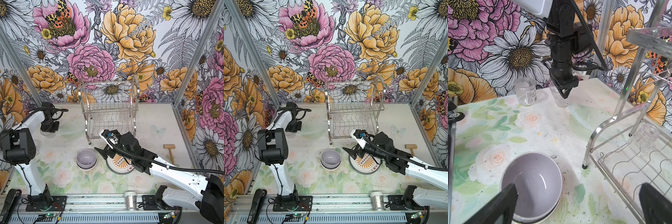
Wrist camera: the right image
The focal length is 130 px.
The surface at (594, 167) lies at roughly 0.360 m from the camera.
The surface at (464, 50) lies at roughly 0.528 m from the camera.
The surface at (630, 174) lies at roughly 0.340 m from the camera.
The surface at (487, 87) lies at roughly 0.630 m from the camera.
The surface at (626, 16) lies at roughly 0.570 m from the camera.
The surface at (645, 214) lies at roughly 0.073 m from the camera.
